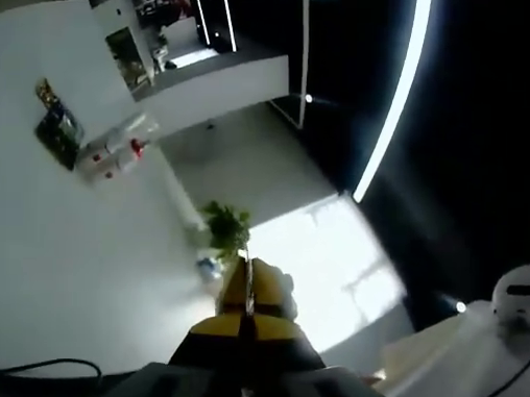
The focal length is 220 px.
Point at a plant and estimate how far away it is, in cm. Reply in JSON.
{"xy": [226, 223], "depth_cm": 124.6}
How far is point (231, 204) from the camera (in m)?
2.91
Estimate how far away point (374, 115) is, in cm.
223.0
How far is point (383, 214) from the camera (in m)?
2.73
